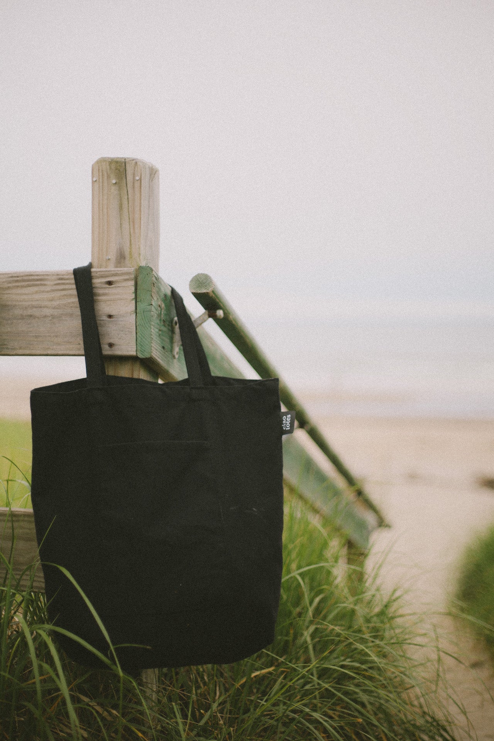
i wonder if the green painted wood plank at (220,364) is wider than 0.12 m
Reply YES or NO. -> YES
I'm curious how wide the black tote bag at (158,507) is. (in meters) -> It's about 0.345 m across.
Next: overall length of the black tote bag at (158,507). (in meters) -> I'd guess 0.573 m.
